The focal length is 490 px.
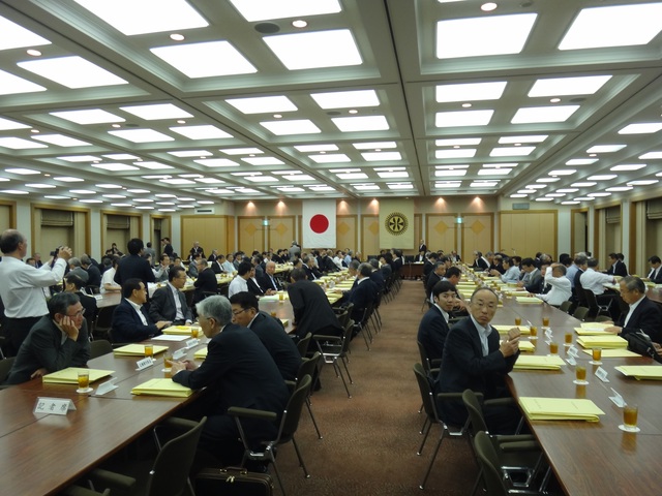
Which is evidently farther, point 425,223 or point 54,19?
point 425,223

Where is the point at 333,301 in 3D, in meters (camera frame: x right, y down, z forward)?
(0.04, 0.80, 7.32)

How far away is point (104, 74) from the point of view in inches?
237

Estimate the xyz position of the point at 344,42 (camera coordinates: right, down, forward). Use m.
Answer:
(0.15, -2.16, 5.12)

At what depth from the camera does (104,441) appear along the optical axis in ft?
7.00

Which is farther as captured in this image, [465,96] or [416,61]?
[465,96]

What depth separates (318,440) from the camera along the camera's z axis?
160 inches

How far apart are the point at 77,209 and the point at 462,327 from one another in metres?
19.3

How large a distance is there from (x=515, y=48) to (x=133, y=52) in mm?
4130

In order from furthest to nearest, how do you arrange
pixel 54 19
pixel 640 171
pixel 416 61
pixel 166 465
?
pixel 640 171 → pixel 416 61 → pixel 54 19 → pixel 166 465

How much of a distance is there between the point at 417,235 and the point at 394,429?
18.6 m

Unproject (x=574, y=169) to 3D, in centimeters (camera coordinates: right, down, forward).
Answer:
(629, -202, 1255)

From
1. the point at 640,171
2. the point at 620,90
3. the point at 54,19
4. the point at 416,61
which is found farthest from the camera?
the point at 640,171

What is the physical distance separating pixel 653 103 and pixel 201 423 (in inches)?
278

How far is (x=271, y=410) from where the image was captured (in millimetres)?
2926

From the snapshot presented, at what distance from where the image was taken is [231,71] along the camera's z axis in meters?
6.00

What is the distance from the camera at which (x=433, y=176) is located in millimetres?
15094

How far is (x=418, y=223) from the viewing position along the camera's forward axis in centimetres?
2245

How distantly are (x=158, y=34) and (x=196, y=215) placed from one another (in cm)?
1961

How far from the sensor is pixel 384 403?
4.98 m

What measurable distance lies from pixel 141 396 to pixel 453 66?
4.82m

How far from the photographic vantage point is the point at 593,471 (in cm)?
185

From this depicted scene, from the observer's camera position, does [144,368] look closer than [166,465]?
No
